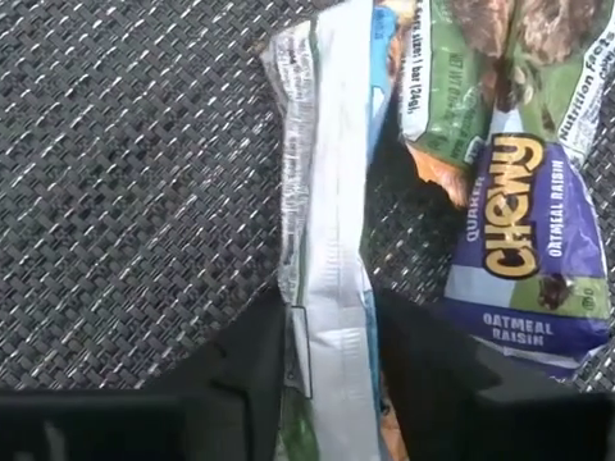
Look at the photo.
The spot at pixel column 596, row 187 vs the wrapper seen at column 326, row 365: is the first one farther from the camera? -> Yes
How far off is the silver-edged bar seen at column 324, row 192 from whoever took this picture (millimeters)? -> Around 93 mm
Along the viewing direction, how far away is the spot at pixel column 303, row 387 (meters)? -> Around 0.091 m
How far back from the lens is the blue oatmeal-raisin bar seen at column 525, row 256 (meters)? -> Around 0.099 m
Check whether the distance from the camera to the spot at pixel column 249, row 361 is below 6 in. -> Yes
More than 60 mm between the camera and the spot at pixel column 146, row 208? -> Yes
